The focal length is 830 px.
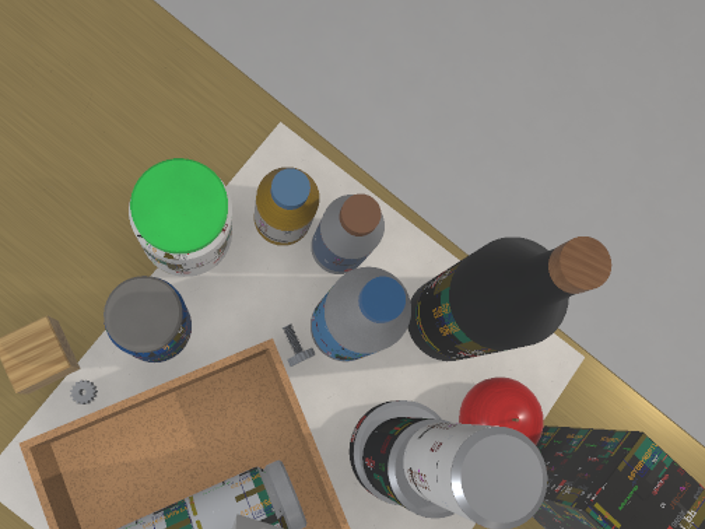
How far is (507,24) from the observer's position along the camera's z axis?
1.625 m

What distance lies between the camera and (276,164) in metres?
0.751

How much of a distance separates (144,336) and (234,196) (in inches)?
7.27

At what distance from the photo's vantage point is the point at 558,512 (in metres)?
0.624

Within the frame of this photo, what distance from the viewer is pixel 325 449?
0.715m

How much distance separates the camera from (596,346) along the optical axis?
1.539 m

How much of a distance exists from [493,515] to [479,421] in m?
0.248

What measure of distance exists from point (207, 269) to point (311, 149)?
148 millimetres

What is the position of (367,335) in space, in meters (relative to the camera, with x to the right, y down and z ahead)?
(0.010, 0.049, 0.581)

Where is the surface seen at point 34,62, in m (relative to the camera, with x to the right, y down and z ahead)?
(-0.286, -0.181, 0.738)

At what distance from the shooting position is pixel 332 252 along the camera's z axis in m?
0.664

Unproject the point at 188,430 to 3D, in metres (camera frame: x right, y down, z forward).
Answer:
(-0.138, 0.139, 0.699)

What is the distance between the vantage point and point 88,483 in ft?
2.234

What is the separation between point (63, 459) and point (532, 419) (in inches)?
15.13

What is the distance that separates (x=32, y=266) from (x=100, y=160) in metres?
0.109

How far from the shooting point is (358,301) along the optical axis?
1.830ft

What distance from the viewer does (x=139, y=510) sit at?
683 mm
